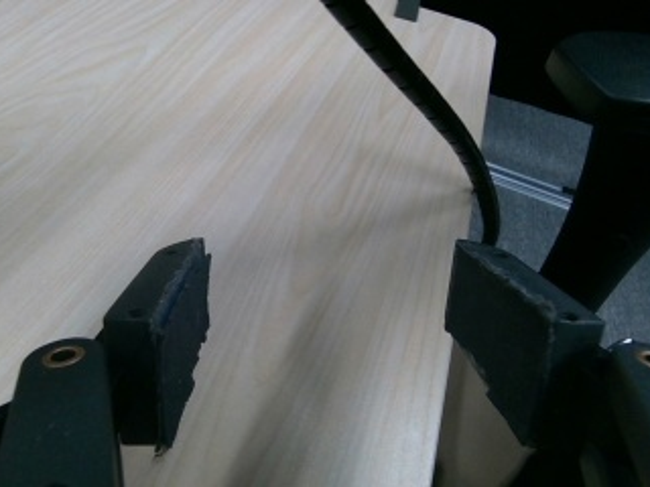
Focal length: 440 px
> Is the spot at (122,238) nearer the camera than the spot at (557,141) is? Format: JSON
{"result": true}
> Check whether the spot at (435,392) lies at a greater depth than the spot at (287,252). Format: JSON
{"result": false}
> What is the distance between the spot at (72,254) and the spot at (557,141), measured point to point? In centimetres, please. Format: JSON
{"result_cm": 165.6}
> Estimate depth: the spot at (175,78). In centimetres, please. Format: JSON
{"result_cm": 27.8}
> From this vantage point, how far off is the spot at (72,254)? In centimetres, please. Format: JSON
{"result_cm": 18.3}
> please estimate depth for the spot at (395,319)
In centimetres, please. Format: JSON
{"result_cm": 19.5}
